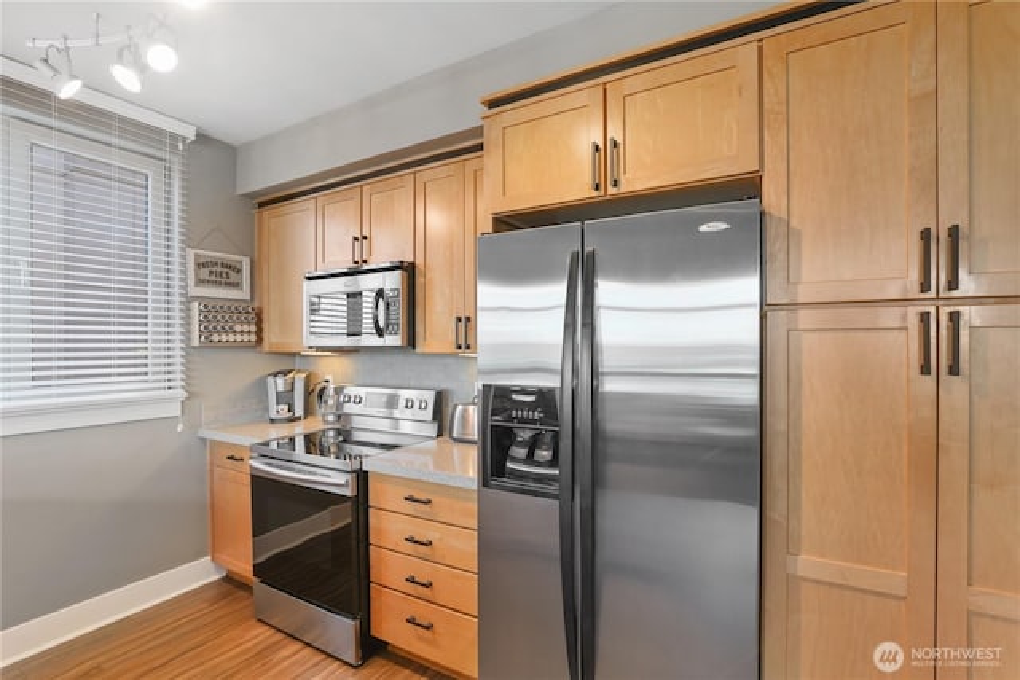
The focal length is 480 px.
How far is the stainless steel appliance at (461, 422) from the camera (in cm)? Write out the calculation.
Edges: (463, 402), (463, 442)
Actual span ≈ 20.7 cm
Span in pixels = 442 - 402 = 40 px
Depth = focal length * actual span / span in pixels = 480 * 20.7 / 40 = 248.4 cm
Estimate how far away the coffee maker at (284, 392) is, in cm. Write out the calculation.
Edges: (287, 370), (287, 421)
Actual span ≈ 33.5 cm
Span in pixels = 421 - 370 = 51 px
Depth = focal length * actual span / span in pixels = 480 * 33.5 / 51 = 315.3 cm
